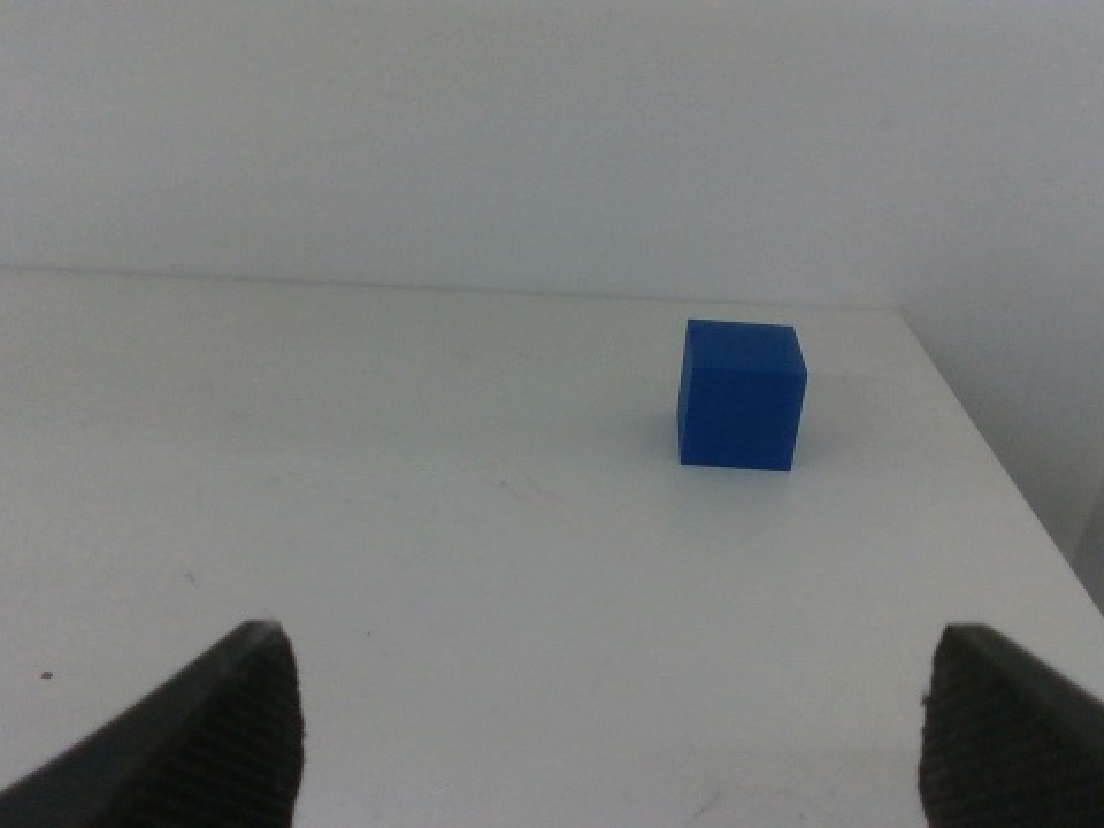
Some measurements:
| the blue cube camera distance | 45.0 cm |
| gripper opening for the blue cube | 5.3 cm |
